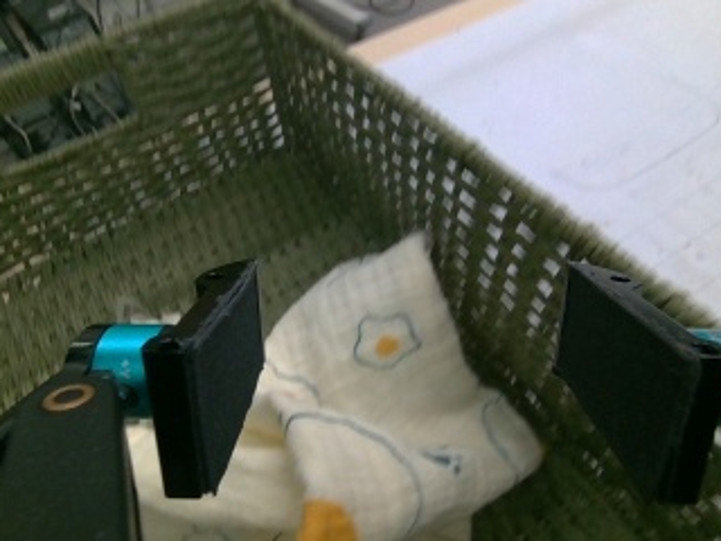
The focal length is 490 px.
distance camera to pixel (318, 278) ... 28.2 centimetres
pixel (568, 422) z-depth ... 19.9 centimetres
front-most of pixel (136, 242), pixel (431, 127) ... Pixel (431, 127)
